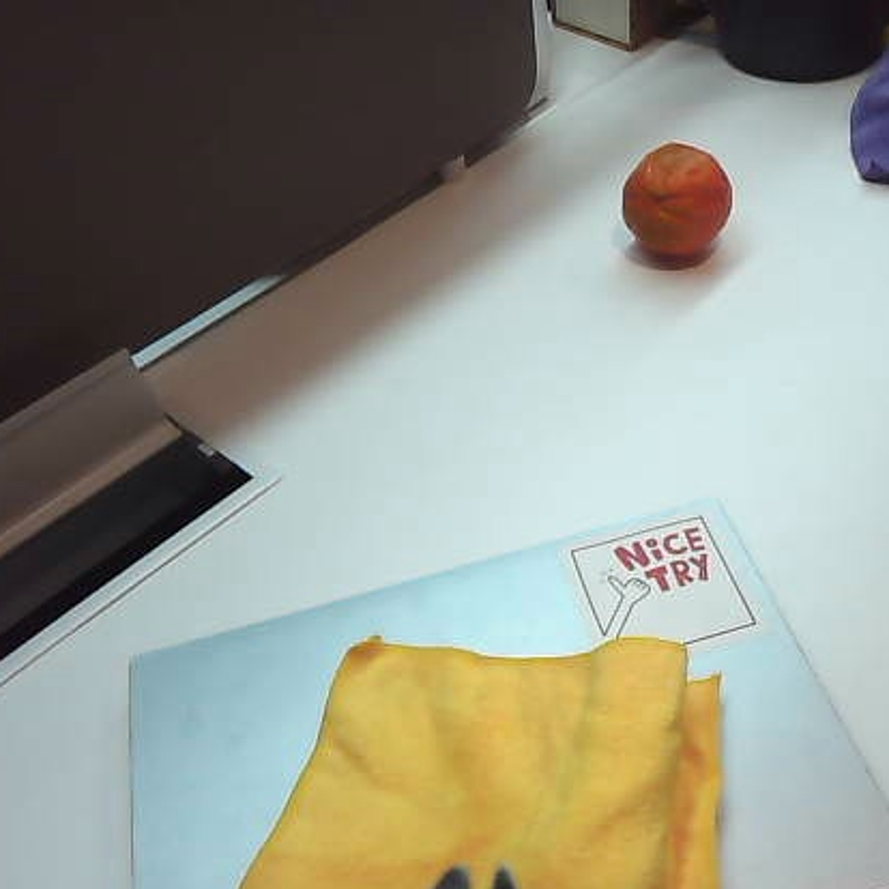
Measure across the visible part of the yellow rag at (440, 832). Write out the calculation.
Physical span ≈ 18.9 cm
Edge pixels: (273, 832), (716, 832)
Apparent span = 716 − 273 = 443 px
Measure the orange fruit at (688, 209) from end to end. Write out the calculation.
Physical span ≈ 7.2 cm
Edge pixels: (636, 170), (718, 232)
Apparent span = √((718 − 636)² + (232 − 170)²) = 103 px
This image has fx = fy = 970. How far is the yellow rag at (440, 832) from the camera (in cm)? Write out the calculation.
Depth = focal length × physical span ÷ apparent span = 970 × 18.9 ÷ 443 = 41.4 cm
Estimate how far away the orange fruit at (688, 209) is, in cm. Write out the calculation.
Depth = focal length × physical span ÷ apparent span = 970 × 7.2 ÷ 103 = 67.8 cm
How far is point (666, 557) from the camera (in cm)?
52.5
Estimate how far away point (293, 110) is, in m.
0.64
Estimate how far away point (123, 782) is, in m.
0.48
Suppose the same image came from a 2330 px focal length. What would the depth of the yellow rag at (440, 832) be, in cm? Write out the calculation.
Depth = focal length × physical span ÷ apparent span = 2330 × 18.9 ÷ 443 = 99.4 cm
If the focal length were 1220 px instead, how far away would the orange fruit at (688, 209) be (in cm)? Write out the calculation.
Depth = focal length × physical span ÷ apparent span = 1220 × 7.2 ÷ 103 = 85.3 cm
